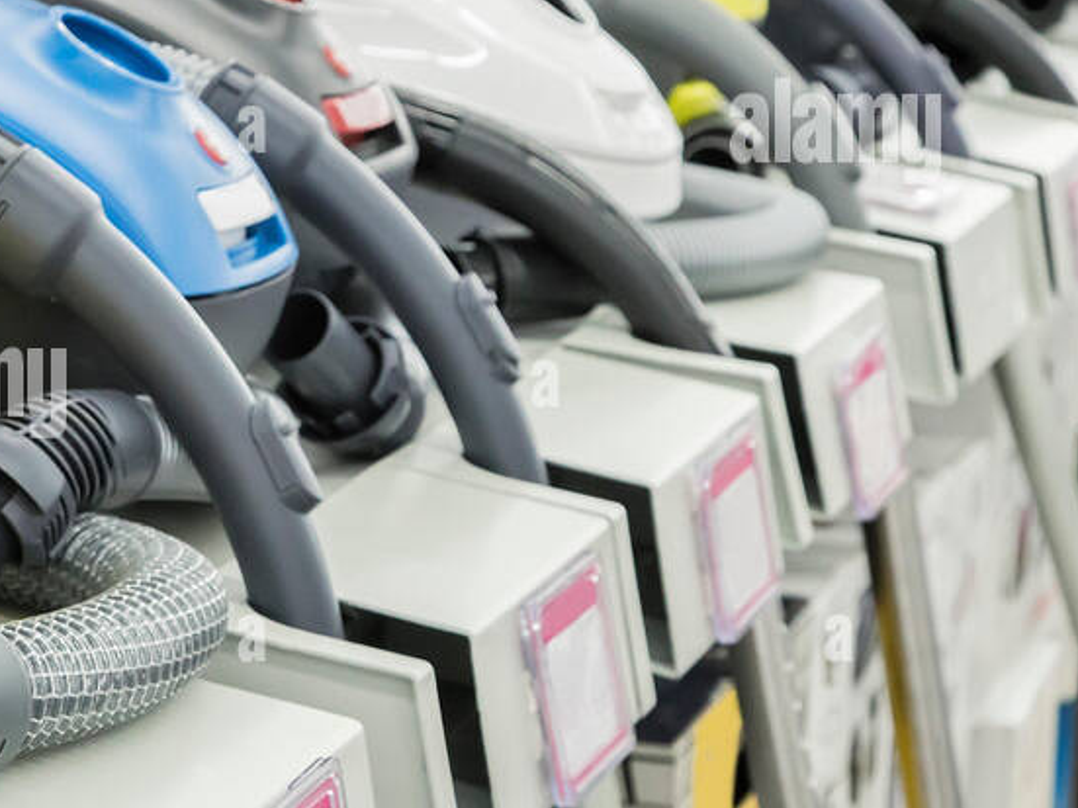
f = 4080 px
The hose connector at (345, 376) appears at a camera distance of 1.99 m.
